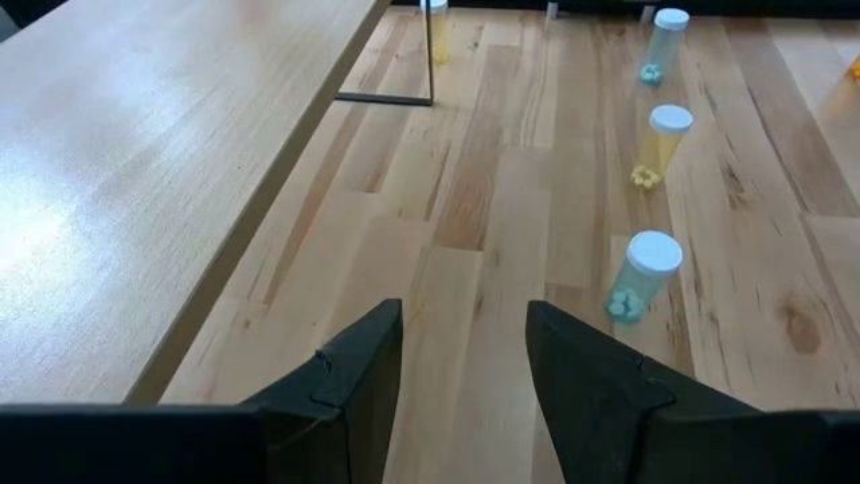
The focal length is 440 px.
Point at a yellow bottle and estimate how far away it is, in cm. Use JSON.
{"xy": [669, 120], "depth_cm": 29.4}
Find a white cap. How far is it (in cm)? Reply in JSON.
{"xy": [655, 253], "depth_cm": 23.0}
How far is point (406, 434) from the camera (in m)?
0.245
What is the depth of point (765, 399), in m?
0.243
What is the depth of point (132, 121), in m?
0.186
